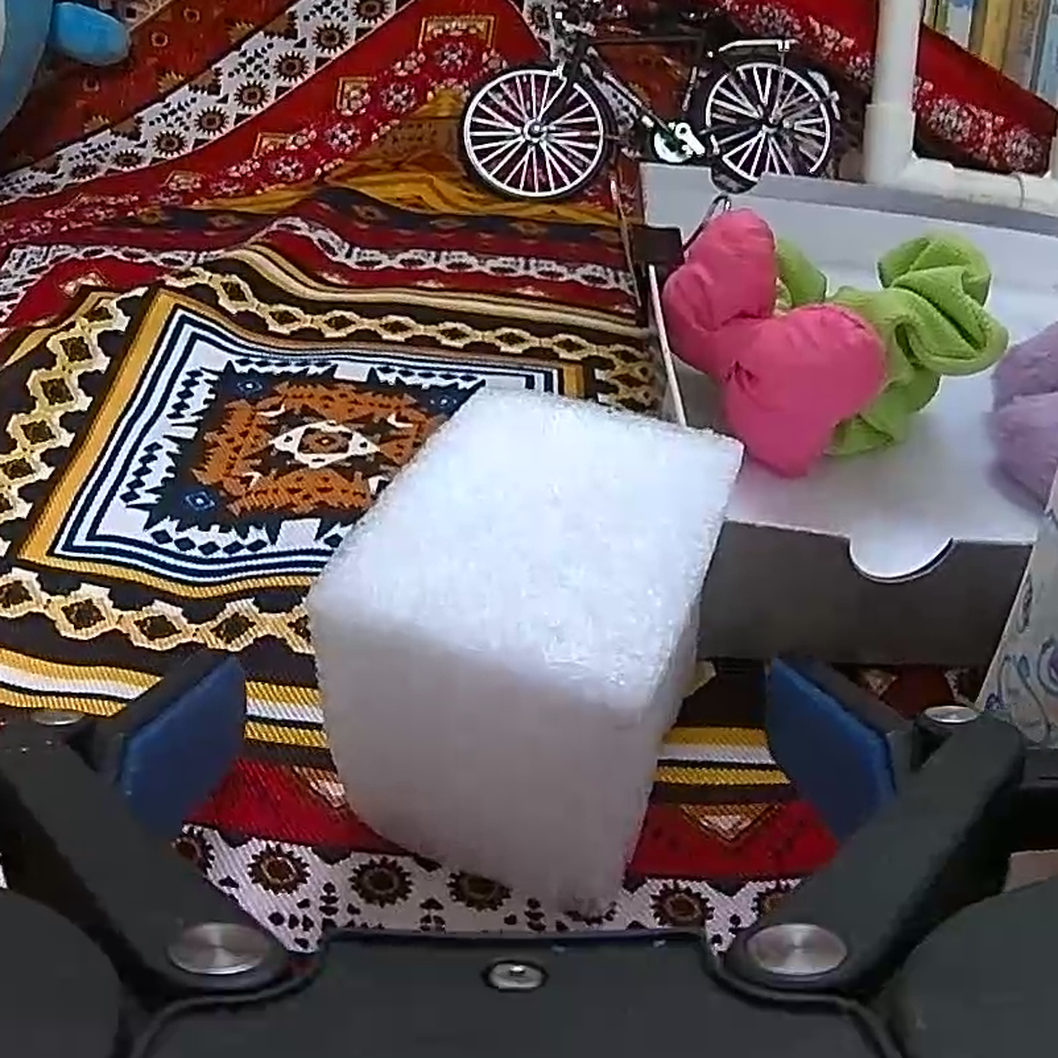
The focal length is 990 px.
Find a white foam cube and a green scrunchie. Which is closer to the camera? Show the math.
White foam cube: pixel (508, 608), depth ≈ 12.1 cm
Green scrunchie: pixel (933, 322), depth ≈ 22.8 cm
Compare the depths: 12.1 < 22.8
Closer to the camera: white foam cube
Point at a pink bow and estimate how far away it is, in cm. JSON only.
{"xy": [801, 371], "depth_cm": 22.0}
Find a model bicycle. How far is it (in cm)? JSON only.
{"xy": [545, 132], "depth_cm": 42.7}
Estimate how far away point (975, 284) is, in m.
0.24
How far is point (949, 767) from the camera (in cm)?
8.5
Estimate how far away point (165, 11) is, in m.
0.42
